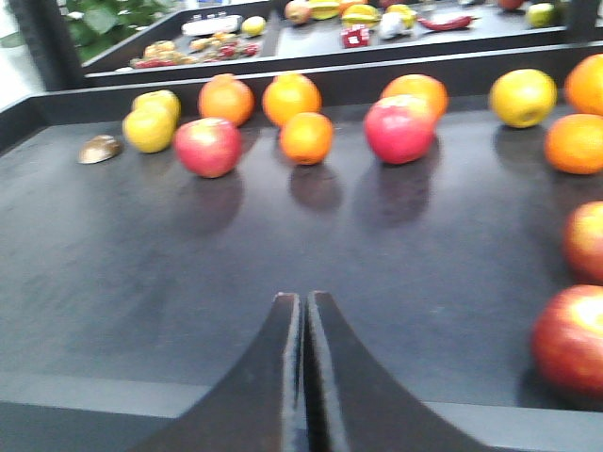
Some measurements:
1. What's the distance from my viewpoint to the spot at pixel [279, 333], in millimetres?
The distance from the camera to the spot at pixel [279, 333] is 94 millimetres.
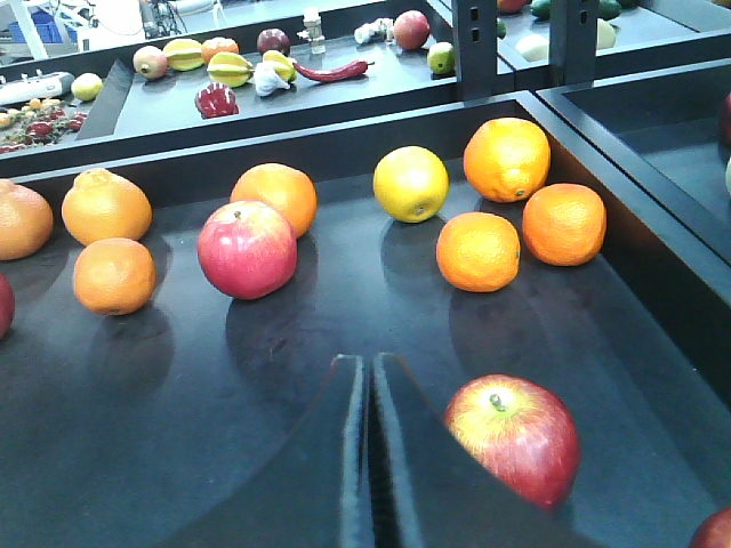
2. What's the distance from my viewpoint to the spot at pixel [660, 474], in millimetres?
The distance from the camera to the spot at pixel [660, 474] is 350 millimetres.
